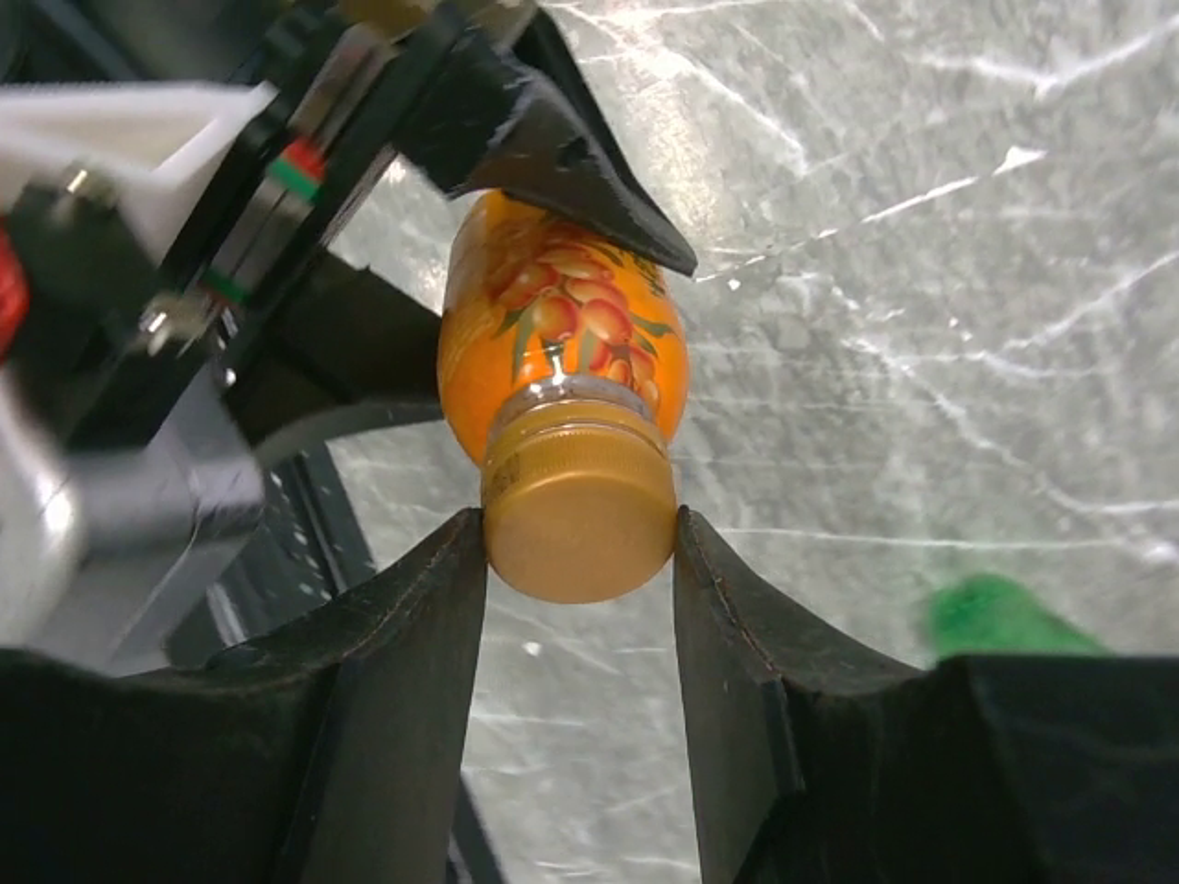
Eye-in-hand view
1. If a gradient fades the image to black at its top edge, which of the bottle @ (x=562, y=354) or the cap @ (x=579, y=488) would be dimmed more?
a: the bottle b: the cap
a
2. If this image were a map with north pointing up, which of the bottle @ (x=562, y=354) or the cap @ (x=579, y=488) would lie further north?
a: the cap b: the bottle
b
